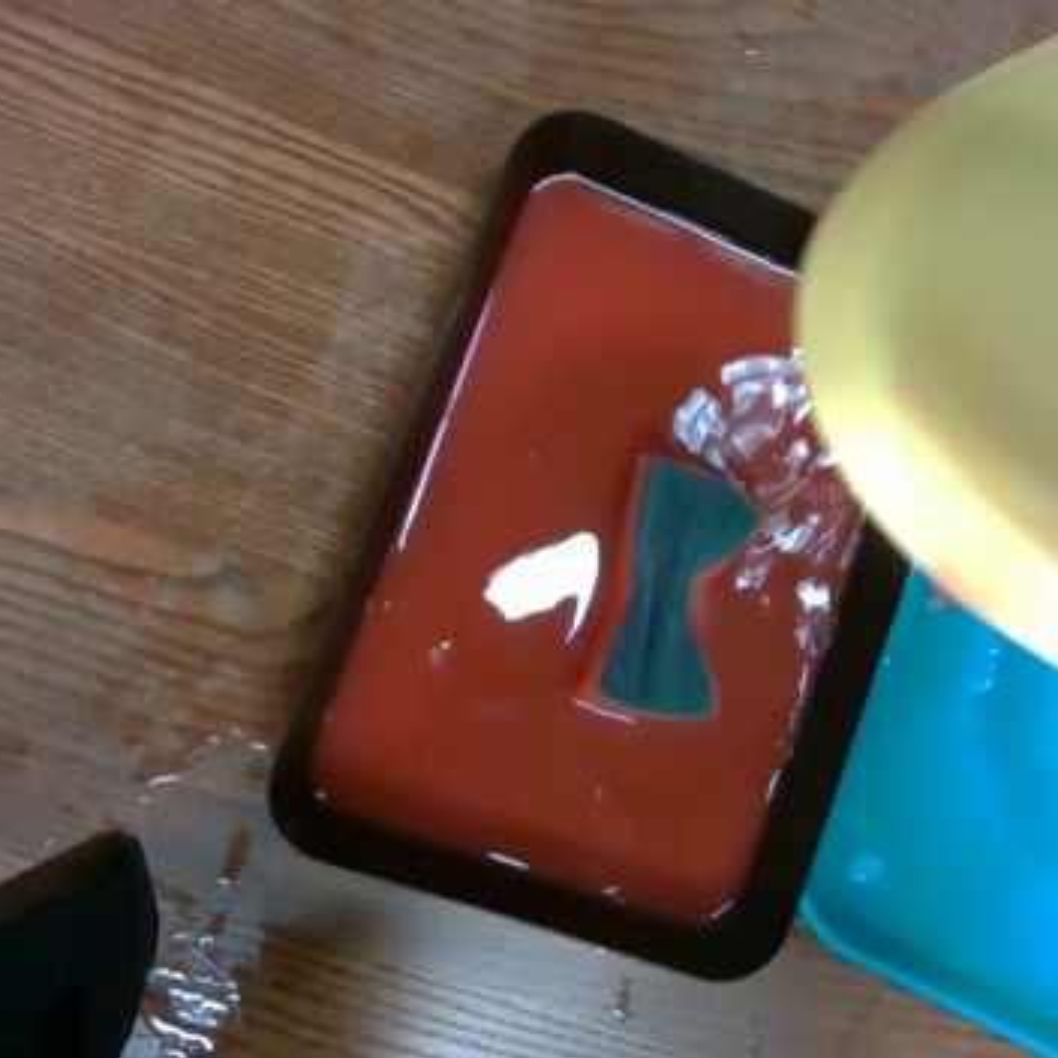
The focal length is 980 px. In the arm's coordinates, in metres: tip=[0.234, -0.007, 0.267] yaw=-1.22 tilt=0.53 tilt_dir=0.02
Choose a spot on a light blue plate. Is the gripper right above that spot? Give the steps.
Light blue plate: pixel (1017, 776)
Spot straight below the gripper: (492, 664)
Offset right in the image ≈ 0.214 m
Offset up in the image ≈ -0.049 m
Image right, in the arm's axes = (cos(yaw), sin(yaw)) = (cos(-1.22), sin(-1.22)) = (0.344, -0.939)
Image up, in the arm's axes = (-sin(yaw), cos(yaw)) = (0.939, 0.344)
Move = offset right × image right + offset up × image up = 0.214 × (0.344, -0.939) + (-0.049) × (0.939, 0.344) = (0.028, -0.218) m
New position = tip + move = (0.234, -0.007) + (0.028, -0.218) = (0.262, -0.225) m
Distance to move = √(0.028² + (-0.218)²) = 0.220 m
Lined up (within 0.02 m)? 0.220 ≥ 0.02, so no
